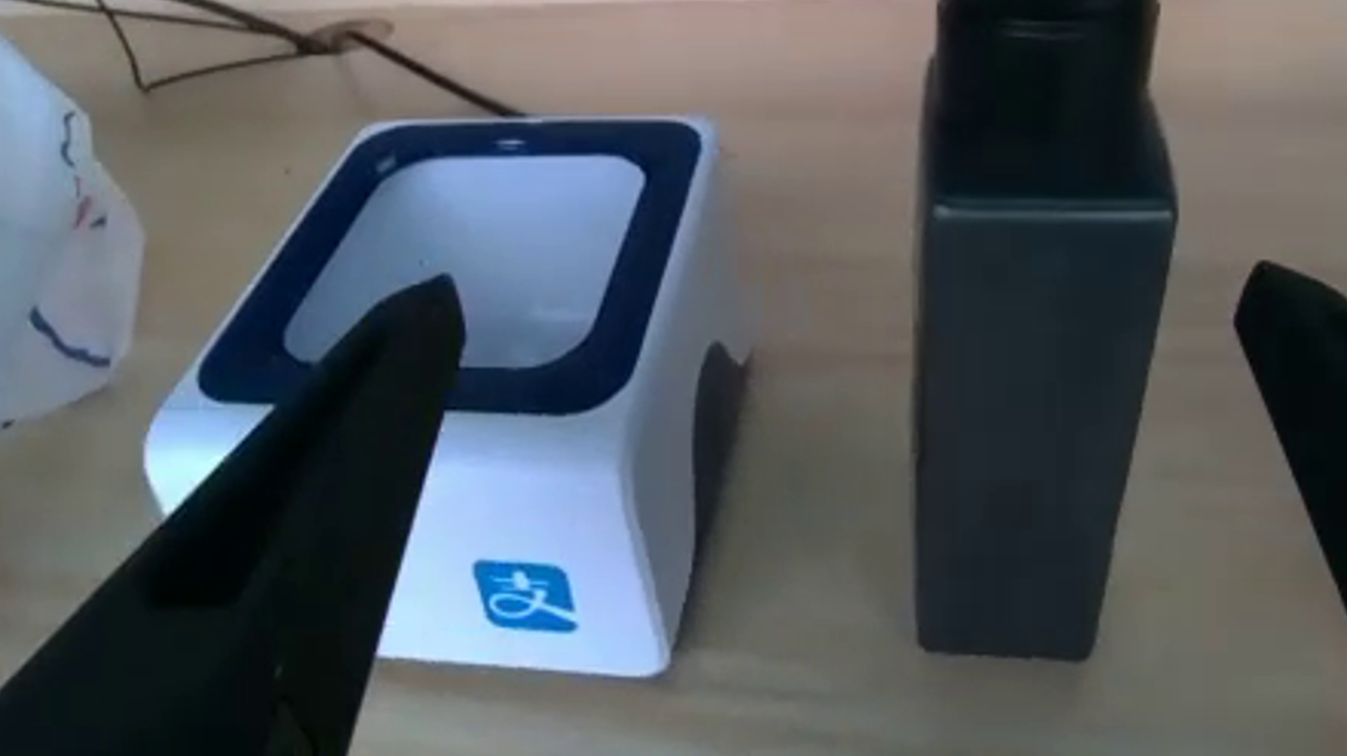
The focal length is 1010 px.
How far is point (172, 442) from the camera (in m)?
0.177
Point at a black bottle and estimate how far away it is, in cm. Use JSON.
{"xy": [1048, 179], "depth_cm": 13.2}
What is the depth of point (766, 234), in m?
0.324
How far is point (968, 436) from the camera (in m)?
0.157
